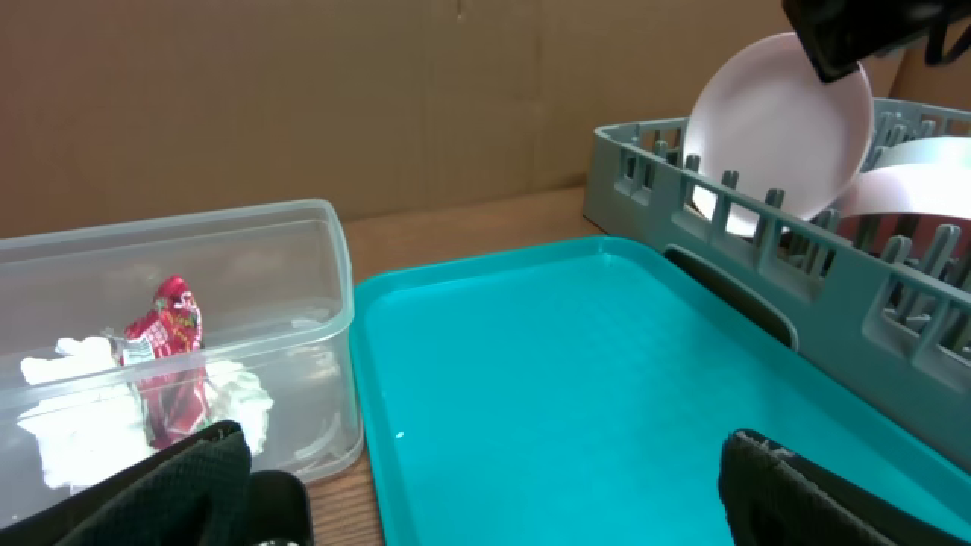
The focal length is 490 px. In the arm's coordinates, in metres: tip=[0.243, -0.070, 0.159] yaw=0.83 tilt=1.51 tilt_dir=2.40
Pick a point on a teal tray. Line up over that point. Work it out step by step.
Teal tray: at (609, 378)
Spot straight below the gripper: below the picture
Error right in the picture ≈ 0.089 m
Error up in the picture ≈ 0.206 m
Picture right, in the arm's axes = (cos(yaw), sin(yaw)) = (cos(0.83), sin(0.83)) = (0.675, 0.738)
Picture up, in the arm's axes = (-sin(yaw), cos(yaw)) = (-0.738, 0.675)
Move = error right * picture right + error up * picture up = 0.089 * (0.675, 0.738) + 0.206 * (-0.738, 0.675) = (-0.092, 0.205) m
New position = tip + move = (0.243, -0.070) + (-0.092, 0.205) = (0.151, 0.135) m
Length of the move = sqrt((-0.092)^2 + 0.205^2) = 0.225 m
Lined up before the move (within 0.02 m)? 0.225 >= 0.02, so no
